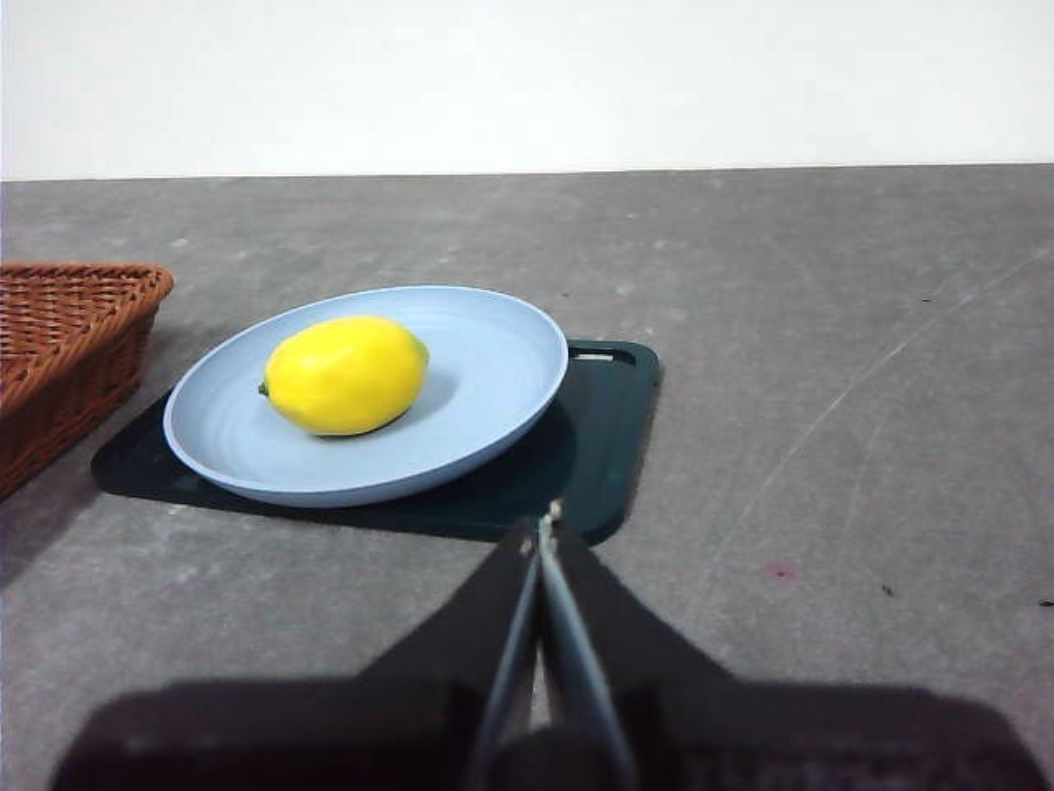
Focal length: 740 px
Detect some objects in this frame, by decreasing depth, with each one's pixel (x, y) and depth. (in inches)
light blue plate: [498, 360]; 16.1 in
brown wicker basket: [73, 336]; 14.5 in
dark green tray: [583, 452]; 13.8 in
yellow lemon: [358, 374]; 13.4 in

